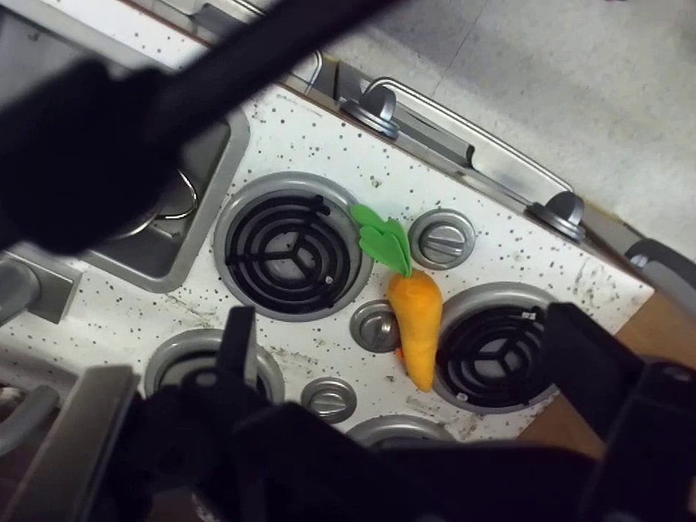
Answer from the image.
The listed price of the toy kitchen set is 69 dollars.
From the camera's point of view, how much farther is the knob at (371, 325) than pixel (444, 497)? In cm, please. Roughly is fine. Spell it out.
thirty-nine centimetres
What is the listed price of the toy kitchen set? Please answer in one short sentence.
The listed price is 69 dollars.
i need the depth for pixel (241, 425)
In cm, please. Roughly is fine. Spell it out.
nine centimetres
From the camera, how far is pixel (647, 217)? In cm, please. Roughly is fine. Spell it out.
one hundred two centimetres
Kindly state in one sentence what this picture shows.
The picture shows an orange toy carrot with green leaves lying on the stovetop of a toy kitchen, partly obscured by dark gripper parts.
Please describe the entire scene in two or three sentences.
A toy kitchen with a white speckled countertop is viewed from above, with black coil burners, grey knobs and a grey sink on the left. An orange toy carrot with green leaves lies between the burners. Dark gripper parts obscure portions of the view, and a pale floor is visible at the upper right.
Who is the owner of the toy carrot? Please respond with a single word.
Unknown
